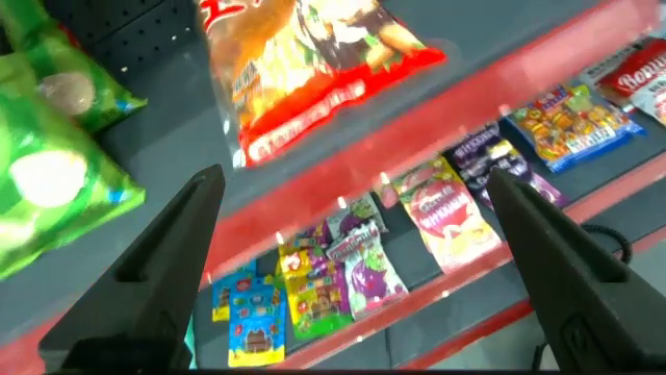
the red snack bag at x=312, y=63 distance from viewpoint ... 25.0 cm.
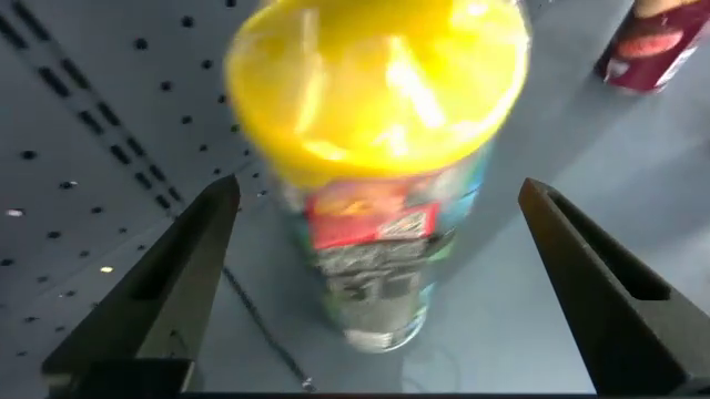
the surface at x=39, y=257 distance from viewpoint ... 22.3 cm.
